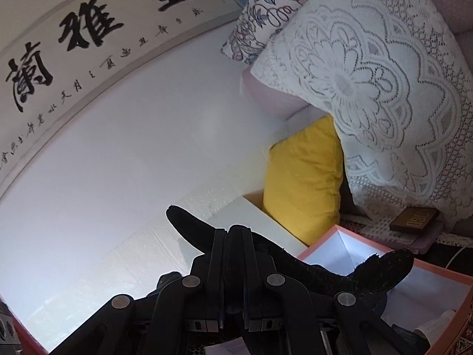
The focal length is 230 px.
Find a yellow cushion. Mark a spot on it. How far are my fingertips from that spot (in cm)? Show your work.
Where the fingertips would meet: at (234, 240), depth: about 12.9 cm
Yellow cushion: at (307, 171), depth: about 61.3 cm
Ahead = object depth - fingertip depth = 61.3 - 12.9 = 48.4 cm
Right of the fingertips: about 20.5 cm
Down from the fingertips: about -5.4 cm
Straight-line distance = sqrt(ahead^2 + right^2 + down^2) = sqrt(48.4^2 + 20.5^2 + (-5.4)^2) = 52.8 cm
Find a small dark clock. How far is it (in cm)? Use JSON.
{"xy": [413, 219], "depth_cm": 37.5}
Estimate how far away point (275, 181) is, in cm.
74.8
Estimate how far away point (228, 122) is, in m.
0.90
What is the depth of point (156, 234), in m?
0.84
